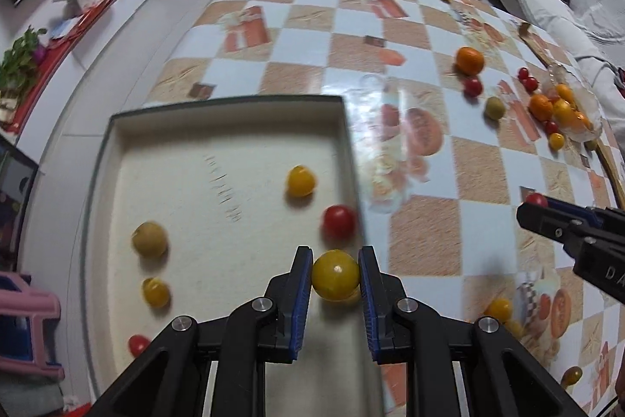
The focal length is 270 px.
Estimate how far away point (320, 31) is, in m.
0.281
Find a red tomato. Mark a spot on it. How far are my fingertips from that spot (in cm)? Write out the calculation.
Where the fingertips would meet: at (335, 254), depth ≈ 13.1 cm
Red tomato: at (338, 220), depth ≈ 17.5 cm
Ahead = object depth - fingertip depth = 17.5 - 13.1 = 4.4 cm
Right of the fingertips ≈ 0.2 cm
Down from the fingertips ≈ -1.2 cm
Distance = sqrt(ahead^2 + right^2 + down^2) = sqrt(4.4^2 + 0.2^2 + (-1.2)^2) = 4.6 cm
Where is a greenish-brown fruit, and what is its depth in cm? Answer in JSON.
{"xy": [150, 238], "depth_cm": 14.6}
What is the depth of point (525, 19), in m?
1.031
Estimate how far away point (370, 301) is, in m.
0.080
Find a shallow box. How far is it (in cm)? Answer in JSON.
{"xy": [230, 105], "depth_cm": 19.0}
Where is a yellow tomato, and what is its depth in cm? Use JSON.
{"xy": [336, 275], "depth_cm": 11.0}
